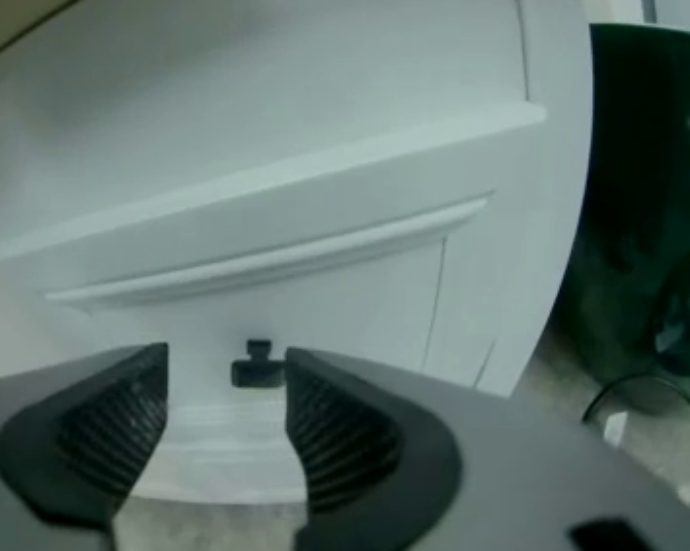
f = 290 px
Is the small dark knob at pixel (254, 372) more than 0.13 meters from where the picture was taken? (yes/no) yes
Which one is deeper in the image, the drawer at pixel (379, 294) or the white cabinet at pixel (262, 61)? drawer
